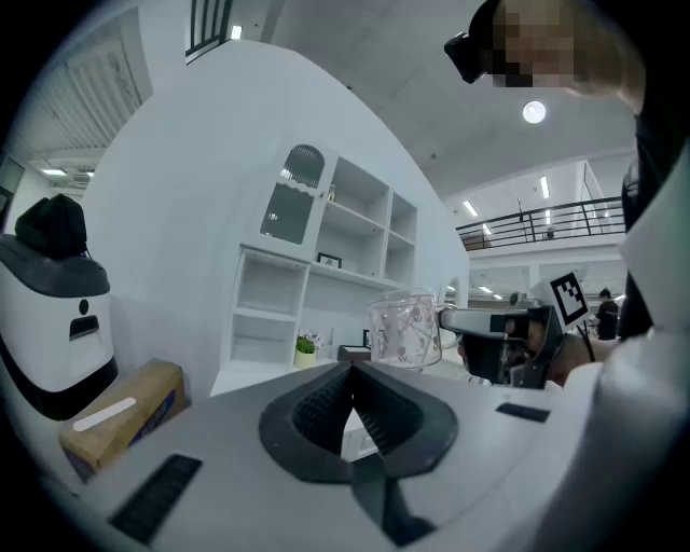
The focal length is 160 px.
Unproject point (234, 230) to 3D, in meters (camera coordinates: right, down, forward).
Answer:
(-0.591, -0.250, 0.738)

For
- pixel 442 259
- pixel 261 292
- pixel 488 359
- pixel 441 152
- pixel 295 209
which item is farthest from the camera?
pixel 441 152

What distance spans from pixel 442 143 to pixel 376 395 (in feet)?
19.295

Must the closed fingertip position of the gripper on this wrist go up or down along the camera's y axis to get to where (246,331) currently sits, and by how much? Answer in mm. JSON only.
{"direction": "down", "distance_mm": 229}

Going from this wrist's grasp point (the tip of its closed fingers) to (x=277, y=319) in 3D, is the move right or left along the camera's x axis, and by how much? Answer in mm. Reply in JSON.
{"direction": "left", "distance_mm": 289}

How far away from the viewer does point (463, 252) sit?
207.8 centimetres

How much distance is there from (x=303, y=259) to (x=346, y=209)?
1.161ft

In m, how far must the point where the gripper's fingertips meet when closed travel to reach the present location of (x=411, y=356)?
0.097

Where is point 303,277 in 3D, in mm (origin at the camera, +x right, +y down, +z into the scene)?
(-192, 0, 703)

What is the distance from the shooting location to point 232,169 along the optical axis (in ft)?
2.365

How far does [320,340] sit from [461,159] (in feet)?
19.554

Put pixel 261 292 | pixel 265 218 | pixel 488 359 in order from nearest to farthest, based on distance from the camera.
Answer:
pixel 488 359
pixel 265 218
pixel 261 292

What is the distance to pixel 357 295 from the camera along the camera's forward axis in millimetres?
1099

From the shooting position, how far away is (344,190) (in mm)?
1040

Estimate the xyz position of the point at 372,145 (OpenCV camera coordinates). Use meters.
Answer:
(0.236, -1.232, 1.254)

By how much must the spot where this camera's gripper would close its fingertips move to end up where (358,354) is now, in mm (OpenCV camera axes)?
(56, 378, 752)

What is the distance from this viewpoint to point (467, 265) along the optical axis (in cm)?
214.3

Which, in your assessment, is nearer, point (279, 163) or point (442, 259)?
point (279, 163)

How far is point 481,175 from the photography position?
11.640ft

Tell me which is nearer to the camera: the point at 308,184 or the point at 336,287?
the point at 308,184

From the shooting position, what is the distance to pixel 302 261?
67.9cm

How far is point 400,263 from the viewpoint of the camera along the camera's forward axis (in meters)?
1.133

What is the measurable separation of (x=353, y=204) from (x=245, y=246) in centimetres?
78.4

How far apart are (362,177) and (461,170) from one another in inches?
204.78

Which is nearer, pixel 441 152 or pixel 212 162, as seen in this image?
pixel 212 162

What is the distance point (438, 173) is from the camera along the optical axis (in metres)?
4.255

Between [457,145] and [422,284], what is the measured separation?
16.396ft
